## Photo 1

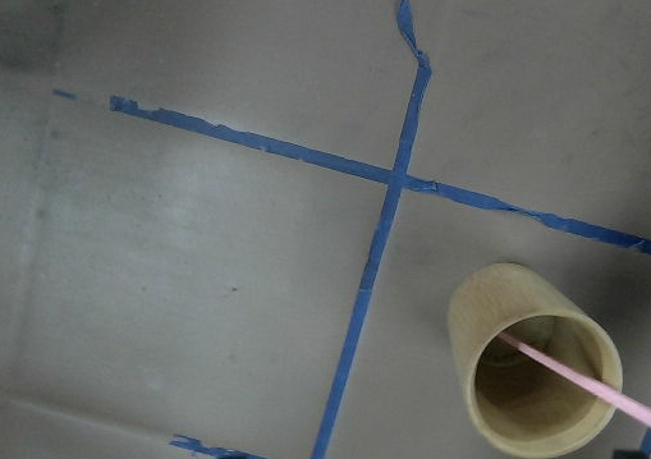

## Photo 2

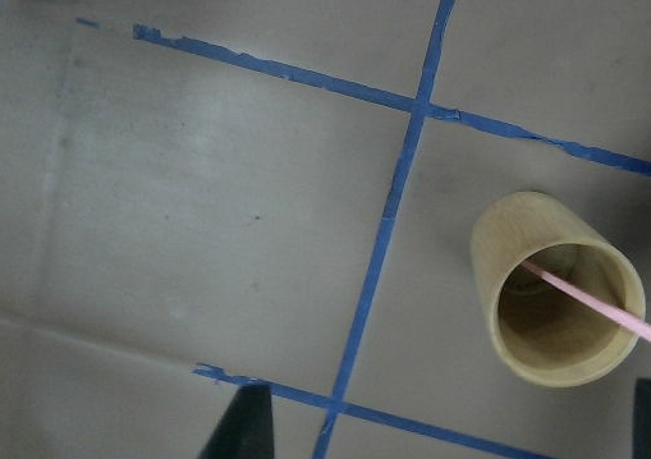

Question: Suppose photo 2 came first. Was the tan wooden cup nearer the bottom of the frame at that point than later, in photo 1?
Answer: no

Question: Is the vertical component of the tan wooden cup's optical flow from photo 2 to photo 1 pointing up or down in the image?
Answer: down

